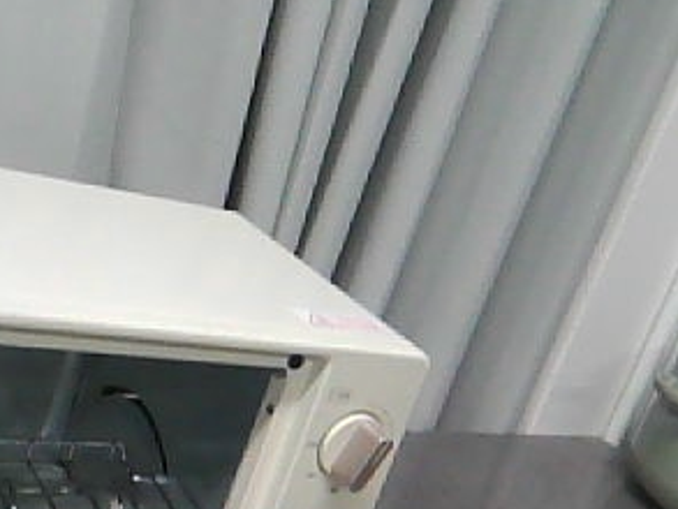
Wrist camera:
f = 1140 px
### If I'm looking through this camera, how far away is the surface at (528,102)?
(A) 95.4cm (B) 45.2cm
A

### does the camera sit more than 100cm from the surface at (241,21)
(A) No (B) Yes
A

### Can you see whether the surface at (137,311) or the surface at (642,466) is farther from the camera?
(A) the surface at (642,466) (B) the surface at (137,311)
A

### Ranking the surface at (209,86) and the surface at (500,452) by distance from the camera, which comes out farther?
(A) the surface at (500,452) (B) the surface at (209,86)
A

